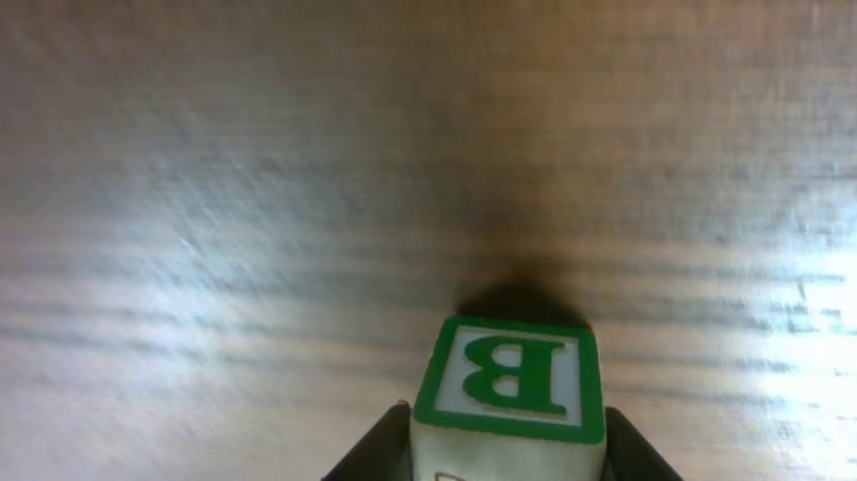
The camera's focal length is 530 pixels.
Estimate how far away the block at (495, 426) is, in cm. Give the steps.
Actual size ≈ 2.9 cm
Endpoints: (411, 426), (604, 426)
Apparent size = 604 - 411 = 193 px
Depth = focal length * actual size / apparent size = 530 * 2.9 / 193 = 8.0 cm
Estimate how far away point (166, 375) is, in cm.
12.8
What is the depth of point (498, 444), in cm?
7.8
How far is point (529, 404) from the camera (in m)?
0.083
